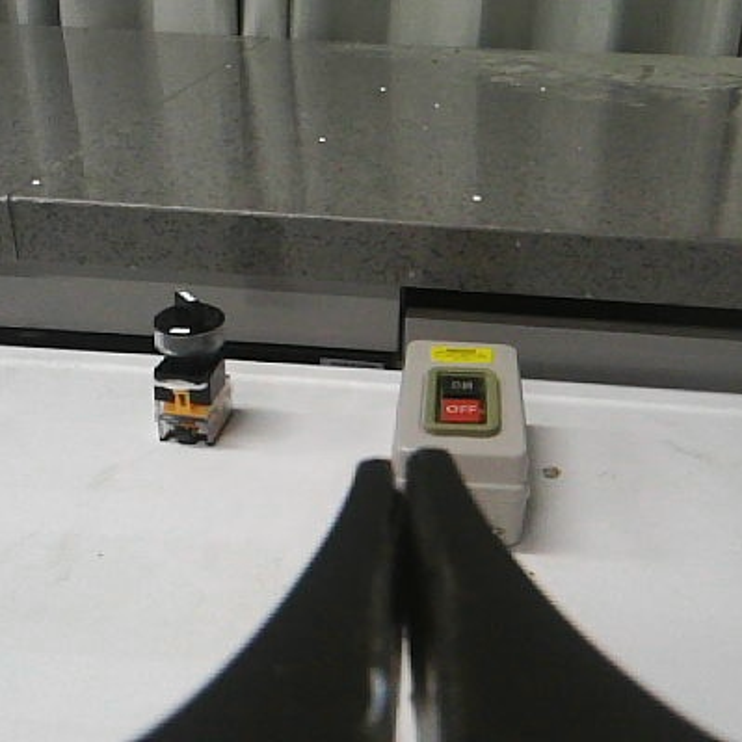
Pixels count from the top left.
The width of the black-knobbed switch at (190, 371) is 3cm.
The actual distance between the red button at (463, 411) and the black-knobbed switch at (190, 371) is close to 14cm.
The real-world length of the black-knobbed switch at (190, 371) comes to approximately 8cm.
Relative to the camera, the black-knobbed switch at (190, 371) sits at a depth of 45cm.
